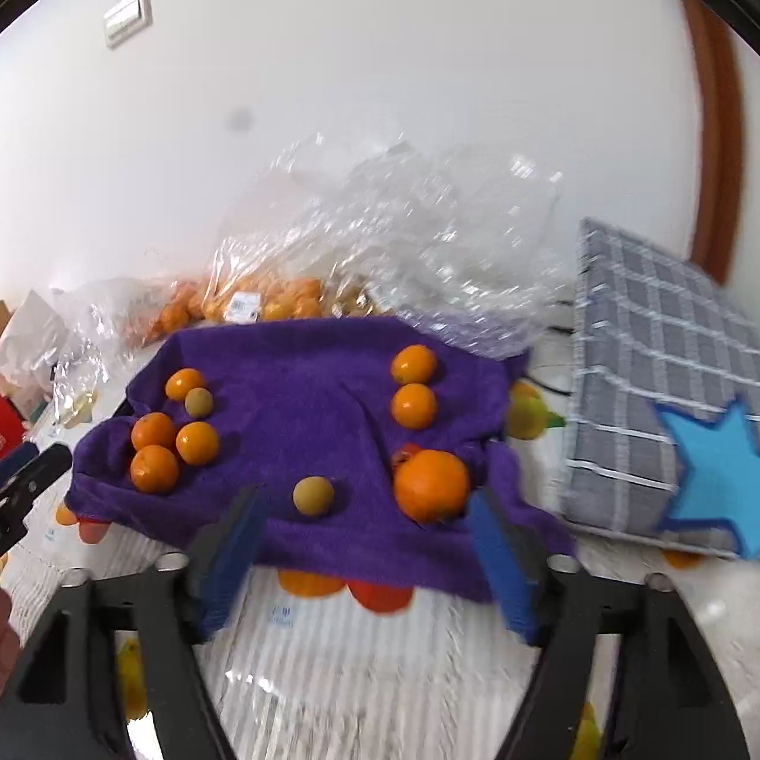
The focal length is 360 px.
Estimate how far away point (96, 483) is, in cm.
21.3
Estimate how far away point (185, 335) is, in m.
0.358
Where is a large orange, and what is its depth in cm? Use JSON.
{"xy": [430, 484], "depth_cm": 18.5}
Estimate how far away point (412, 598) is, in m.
0.176
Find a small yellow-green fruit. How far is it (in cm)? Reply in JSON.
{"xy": [313, 494], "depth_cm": 21.1}
